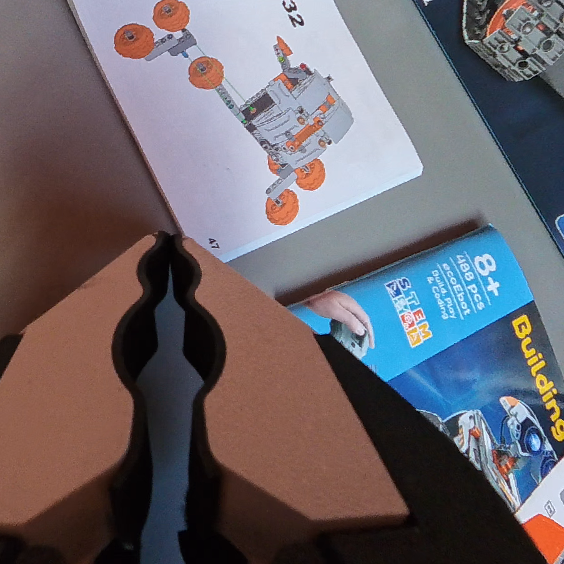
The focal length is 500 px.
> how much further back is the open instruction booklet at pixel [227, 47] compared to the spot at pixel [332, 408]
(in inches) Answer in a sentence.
The depth of the open instruction booklet at pixel [227, 47] exceeds that of the spot at pixel [332, 408] by 4.2 inches.
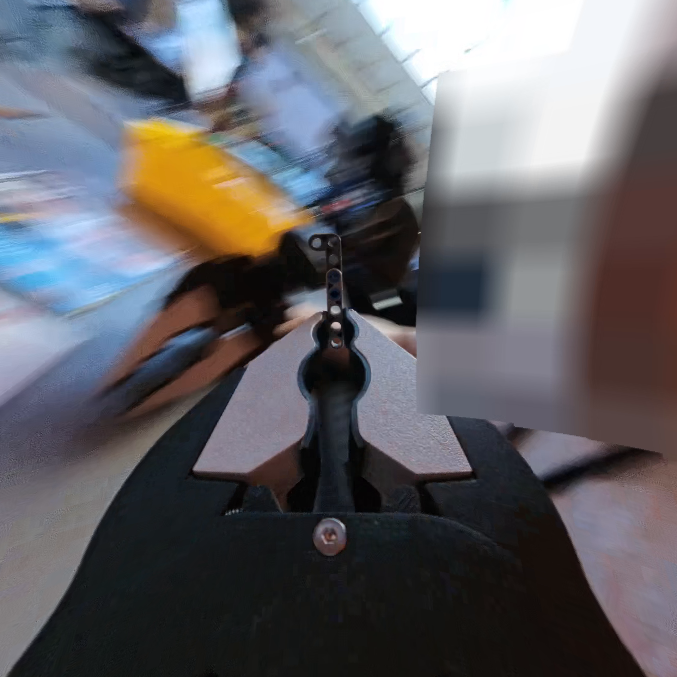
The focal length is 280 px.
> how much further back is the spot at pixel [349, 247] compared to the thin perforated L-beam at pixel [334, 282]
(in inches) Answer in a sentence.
The depth of the spot at pixel [349, 247] exceeds that of the thin perforated L-beam at pixel [334, 282] by 33.8 inches.
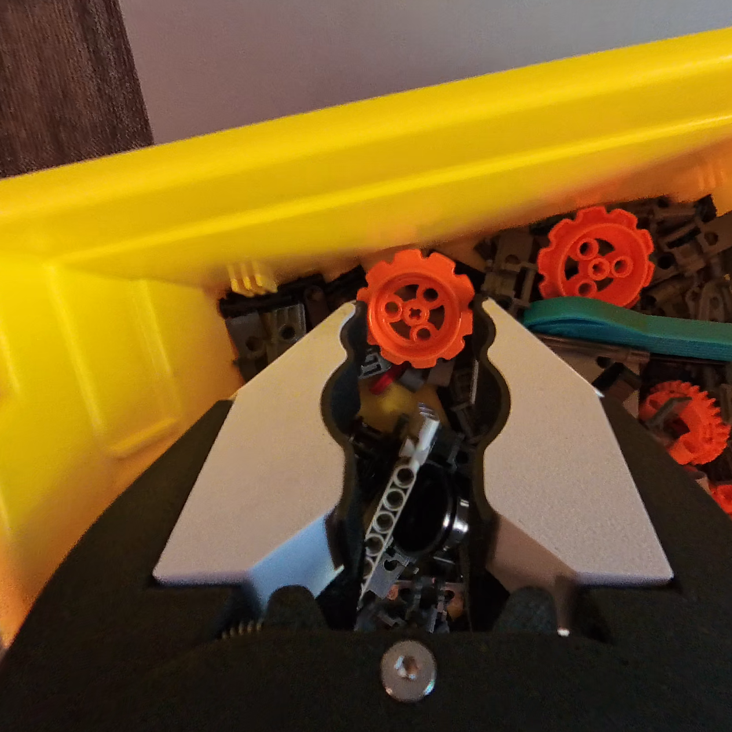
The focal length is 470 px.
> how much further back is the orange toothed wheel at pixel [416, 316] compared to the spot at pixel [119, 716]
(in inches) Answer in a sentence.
The depth of the orange toothed wheel at pixel [416, 316] exceeds that of the spot at pixel [119, 716] by 4.1 inches.
